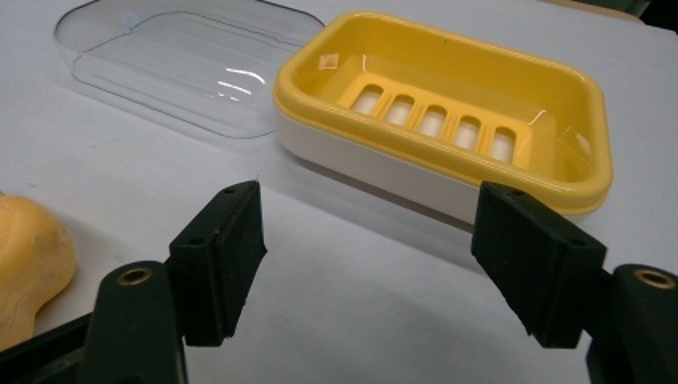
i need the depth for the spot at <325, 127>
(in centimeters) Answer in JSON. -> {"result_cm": 13.0}
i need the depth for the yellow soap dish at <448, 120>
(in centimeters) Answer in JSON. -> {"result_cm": 17.4}
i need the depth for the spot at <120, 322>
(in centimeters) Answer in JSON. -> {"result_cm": 5.2}
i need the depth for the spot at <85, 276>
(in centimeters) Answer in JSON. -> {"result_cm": 11.7}
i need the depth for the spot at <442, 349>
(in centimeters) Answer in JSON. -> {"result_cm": 11.2}
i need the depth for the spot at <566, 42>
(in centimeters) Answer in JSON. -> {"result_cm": 26.4}
